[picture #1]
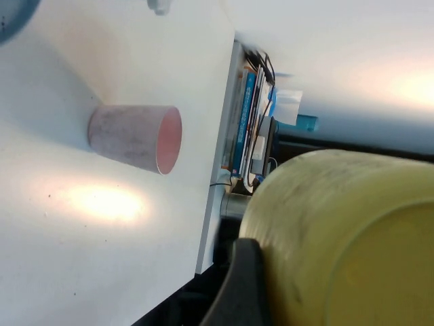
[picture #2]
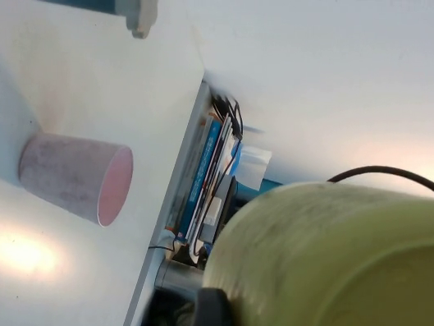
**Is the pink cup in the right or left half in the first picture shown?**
Left.

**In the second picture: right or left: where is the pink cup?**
Left.

